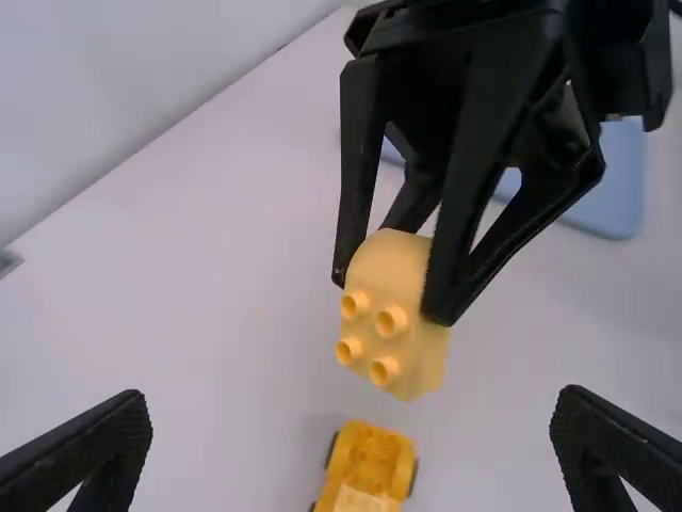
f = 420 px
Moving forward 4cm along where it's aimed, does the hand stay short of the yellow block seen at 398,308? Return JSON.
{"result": false}
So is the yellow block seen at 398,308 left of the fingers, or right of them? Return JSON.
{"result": "right"}
